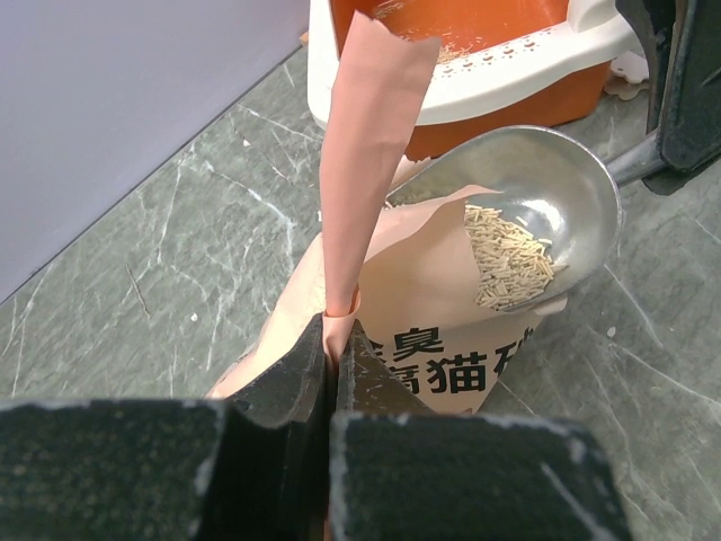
> Does the camera see the spot at (332, 134) from a shorter distance than the spot at (294, 188)?
yes
> The spot at (238, 342) vs the spot at (523, 409): is the first one farther from the camera?
yes
> Tell me how far into the scene the spot at (325, 73) sits, measured from the camera. Measure in centimetres. Number only.
39.5
> Figure out whether the spot at (221, 358) or the spot at (88, 256) is nearer the camera.
spot at (221, 358)
> how far away is the spot at (88, 256) from the spot at (332, 134)
Measure in centimetres. Number only.
62.4
> Please estimate how far the spot at (523, 409) lies from the spot at (238, 342). Measure in centimetres. Number only.
27.2
